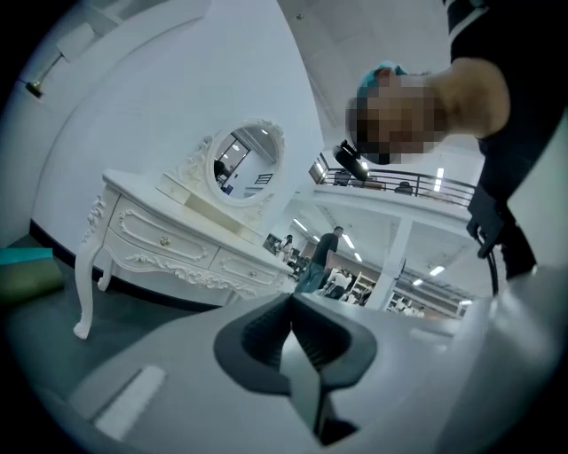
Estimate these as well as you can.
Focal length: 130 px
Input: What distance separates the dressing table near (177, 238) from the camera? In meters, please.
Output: Somewhere near 0.39 meters.
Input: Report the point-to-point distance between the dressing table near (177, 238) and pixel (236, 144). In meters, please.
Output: approx 0.74 meters
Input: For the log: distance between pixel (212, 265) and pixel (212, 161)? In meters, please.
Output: About 0.59 meters apart.
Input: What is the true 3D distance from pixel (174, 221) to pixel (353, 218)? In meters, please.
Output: Somewhere around 3.81 meters.
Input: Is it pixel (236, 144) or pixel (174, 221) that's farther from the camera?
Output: Pixel (236, 144) is further away.
